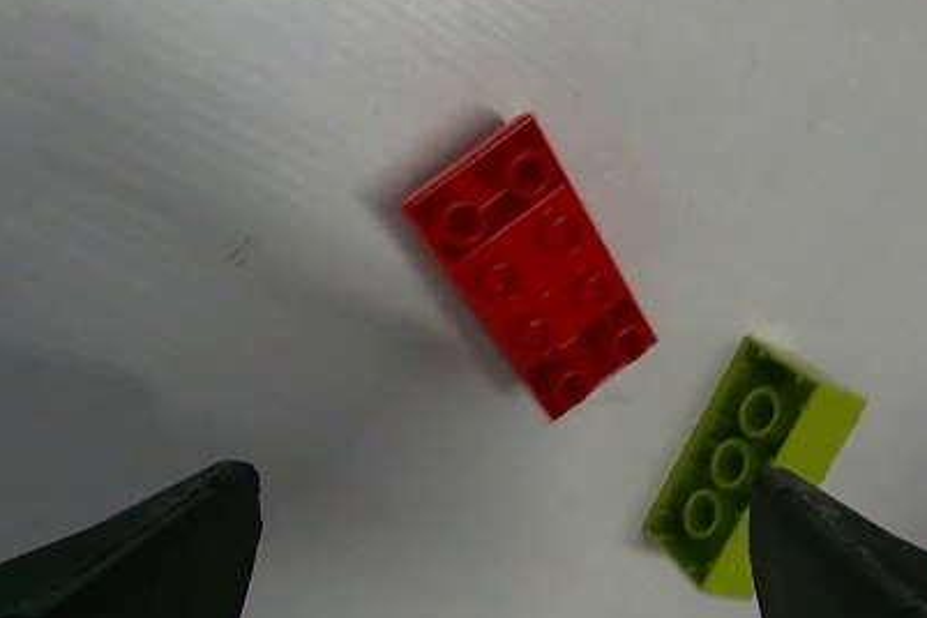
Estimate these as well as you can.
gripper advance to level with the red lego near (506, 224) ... 5.9 centimetres.
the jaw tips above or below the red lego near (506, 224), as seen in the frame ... Below.
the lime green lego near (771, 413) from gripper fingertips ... 11.7 centimetres.
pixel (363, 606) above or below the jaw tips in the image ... Below.
